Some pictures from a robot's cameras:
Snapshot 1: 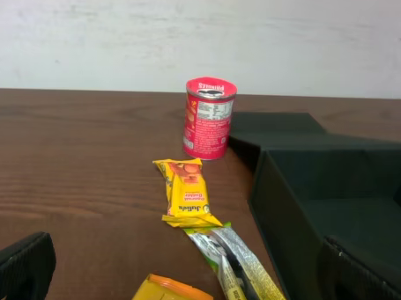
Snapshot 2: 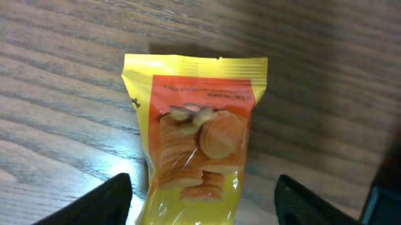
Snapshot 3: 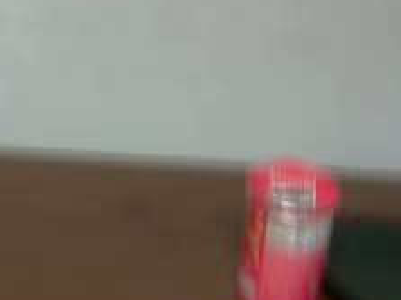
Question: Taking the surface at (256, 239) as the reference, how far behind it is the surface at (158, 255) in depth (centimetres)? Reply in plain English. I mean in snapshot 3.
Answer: 6.9cm, approximately.

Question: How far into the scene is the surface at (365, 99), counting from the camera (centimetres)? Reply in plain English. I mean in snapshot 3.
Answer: That's 67.5cm.

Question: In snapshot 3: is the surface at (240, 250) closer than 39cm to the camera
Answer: no

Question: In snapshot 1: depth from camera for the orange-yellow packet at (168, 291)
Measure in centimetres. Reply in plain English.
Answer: I'd estimate 22.8cm.

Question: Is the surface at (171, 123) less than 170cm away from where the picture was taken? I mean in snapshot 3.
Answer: yes

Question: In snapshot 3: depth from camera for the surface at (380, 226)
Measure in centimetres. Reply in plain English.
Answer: It's about 59.3cm away.

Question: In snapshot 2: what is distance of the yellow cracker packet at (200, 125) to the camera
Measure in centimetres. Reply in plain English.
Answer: 8.3cm.

